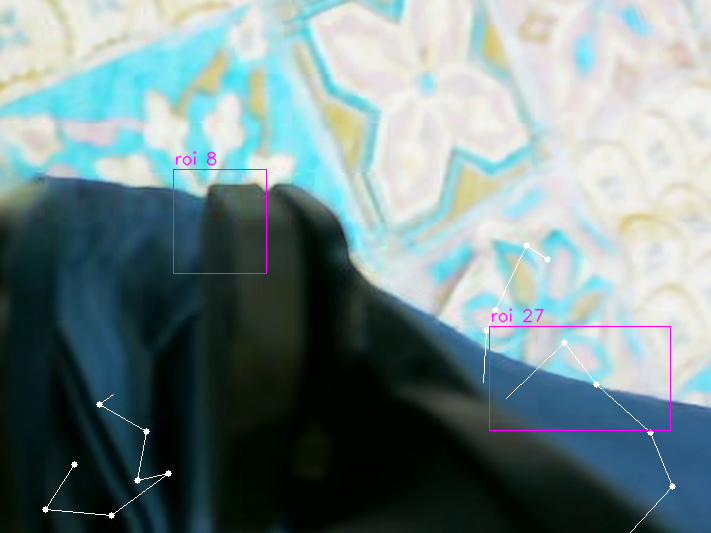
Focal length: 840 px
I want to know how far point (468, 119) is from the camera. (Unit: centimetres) That's 28.0 centimeters.
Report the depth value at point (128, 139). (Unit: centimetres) Roughly 20.8 centimeters from the viewpoint.
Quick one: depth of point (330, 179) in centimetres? Around 24.4 centimeters.
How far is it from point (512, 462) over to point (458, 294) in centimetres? Around 19.0 centimeters.
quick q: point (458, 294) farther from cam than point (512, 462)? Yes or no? Yes
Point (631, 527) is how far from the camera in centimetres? I'd say 7.1 centimeters.
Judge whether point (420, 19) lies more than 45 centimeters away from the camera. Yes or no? No
